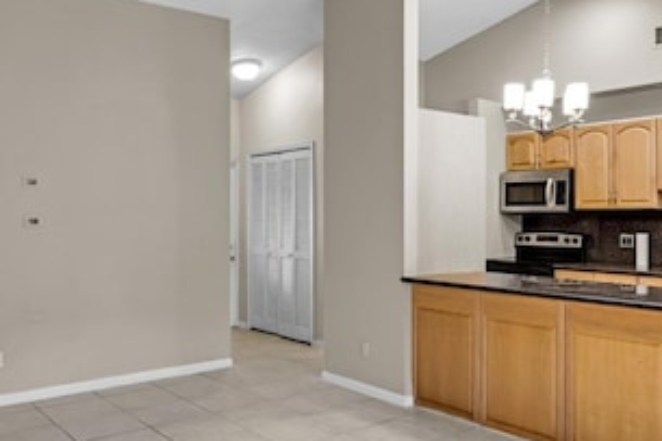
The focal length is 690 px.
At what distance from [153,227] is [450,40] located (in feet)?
12.0

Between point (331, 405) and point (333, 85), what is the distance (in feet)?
8.52

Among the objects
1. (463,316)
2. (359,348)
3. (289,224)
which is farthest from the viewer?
(289,224)

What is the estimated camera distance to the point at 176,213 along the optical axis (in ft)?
19.5

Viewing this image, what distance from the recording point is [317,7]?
643 cm

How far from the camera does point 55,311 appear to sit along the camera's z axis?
5332mm

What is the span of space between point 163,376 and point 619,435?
367cm

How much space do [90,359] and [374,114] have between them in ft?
9.73

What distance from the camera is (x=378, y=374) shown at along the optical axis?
17.4ft

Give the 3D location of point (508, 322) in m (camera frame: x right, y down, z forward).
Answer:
(1.13, 0.65, 4.33)

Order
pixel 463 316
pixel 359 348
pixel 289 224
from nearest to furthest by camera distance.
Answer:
pixel 463 316 → pixel 359 348 → pixel 289 224

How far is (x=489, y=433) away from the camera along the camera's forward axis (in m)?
4.39

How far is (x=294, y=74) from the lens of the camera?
7546 millimetres

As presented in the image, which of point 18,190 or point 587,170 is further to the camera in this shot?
point 587,170

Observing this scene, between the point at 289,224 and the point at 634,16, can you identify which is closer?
the point at 634,16

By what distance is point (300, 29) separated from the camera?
22.3ft

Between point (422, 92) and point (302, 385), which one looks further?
point (422, 92)

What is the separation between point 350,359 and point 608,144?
2.98m

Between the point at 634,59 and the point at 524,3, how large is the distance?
1.25m

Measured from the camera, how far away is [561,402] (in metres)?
4.01

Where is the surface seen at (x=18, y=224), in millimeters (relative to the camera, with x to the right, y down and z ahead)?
(-2314, 32, 5156)

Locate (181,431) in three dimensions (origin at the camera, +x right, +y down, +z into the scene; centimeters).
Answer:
(-96, 136, 447)

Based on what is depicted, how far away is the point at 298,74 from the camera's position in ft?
24.5
